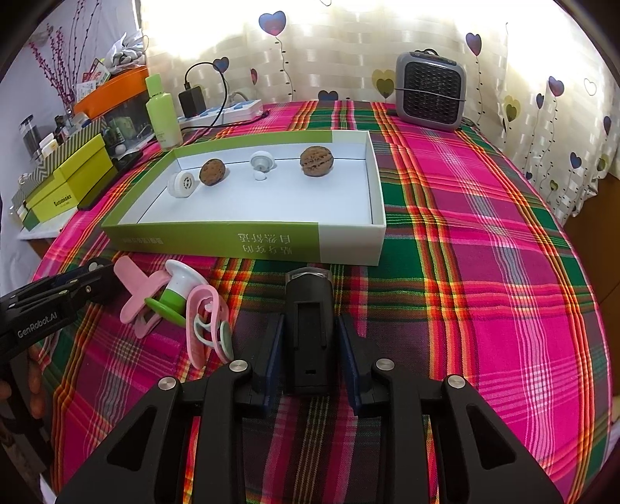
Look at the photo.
Q1. The point at (336, 356) and the green bottle @ (162, 113): which of them is farther from the lens?
(A) the green bottle @ (162, 113)
(B) the point at (336, 356)
A1. A

Q2. What's the z-distance of the power strip @ (232, 111) from the camera?
(A) 7.3 inches
(B) 14.8 inches
A2. B

Q3. Which is closer to where the photo was taken from, the grey fan heater @ (430, 93) or the white round case @ (181, 184)?
(A) the white round case
(B) the grey fan heater
A3. A

Q4. Hey, which is nearer the camera, the point at (190, 312) or the white knob @ (261, 160)?
(A) the white knob @ (261, 160)
(B) the point at (190, 312)
A4. B

